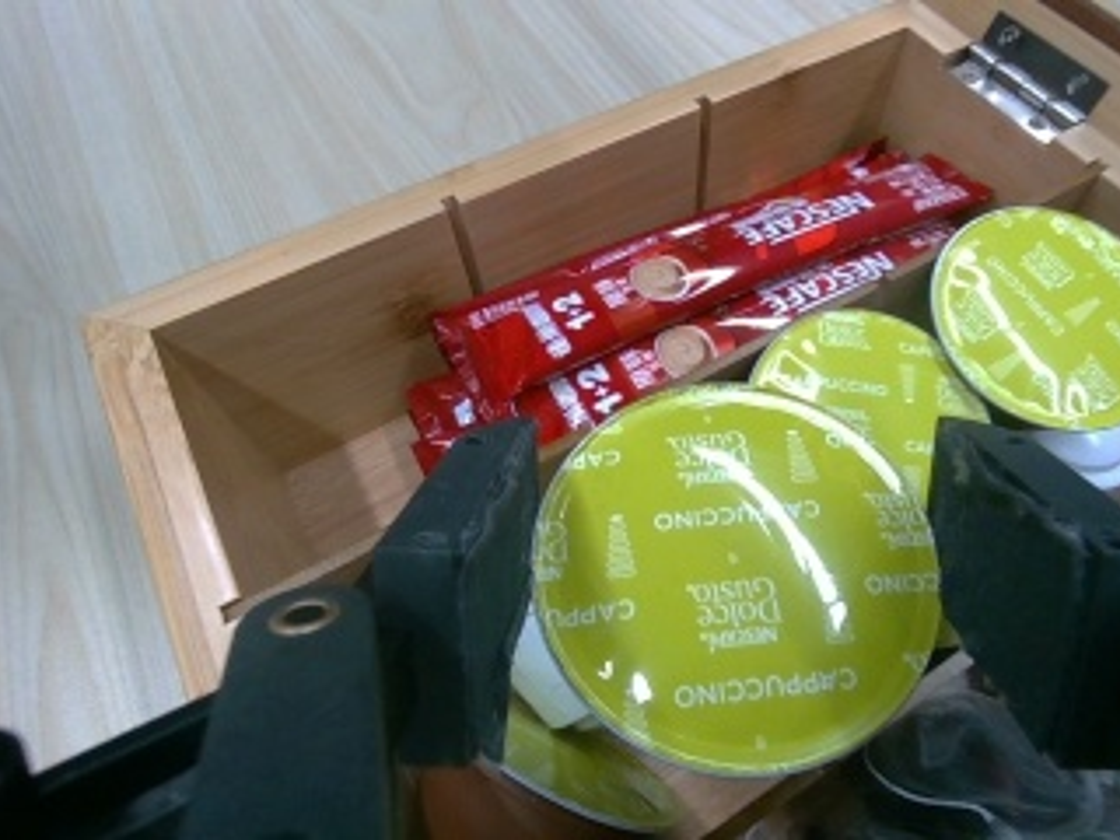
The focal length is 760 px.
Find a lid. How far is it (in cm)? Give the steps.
Location: (736, 603)
Endpoints: (537, 579), (936, 579)
Size in the image = 936 - 537 = 399 px
True size ≈ 4.6 cm
Distance from the camera = focal length × true size / size in the image = 760 × 4.6 / 399 = 8.8 cm
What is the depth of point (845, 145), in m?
0.237
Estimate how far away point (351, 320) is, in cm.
18.3
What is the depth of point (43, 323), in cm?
24.9
